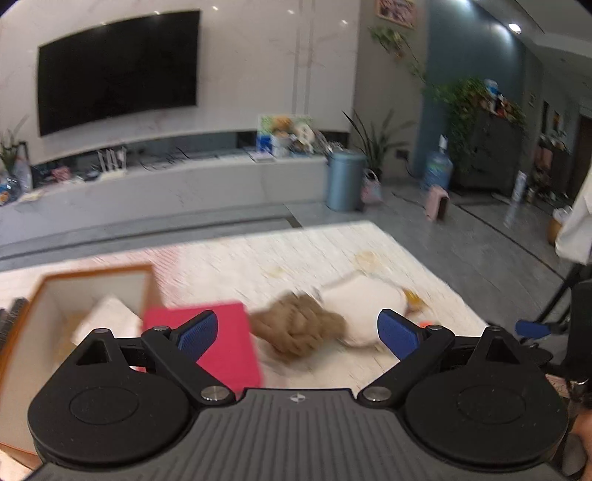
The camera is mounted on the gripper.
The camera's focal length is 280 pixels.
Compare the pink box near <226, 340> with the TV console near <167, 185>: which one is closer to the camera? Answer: The pink box.
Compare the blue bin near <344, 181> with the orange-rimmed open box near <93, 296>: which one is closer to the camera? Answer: The orange-rimmed open box.
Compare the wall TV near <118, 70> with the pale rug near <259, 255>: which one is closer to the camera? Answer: The pale rug.
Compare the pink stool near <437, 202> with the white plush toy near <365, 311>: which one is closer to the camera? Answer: The white plush toy.
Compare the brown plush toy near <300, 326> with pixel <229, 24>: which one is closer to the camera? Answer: The brown plush toy near <300, 326>.
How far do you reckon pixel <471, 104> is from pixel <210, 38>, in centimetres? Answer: 238.3 cm.
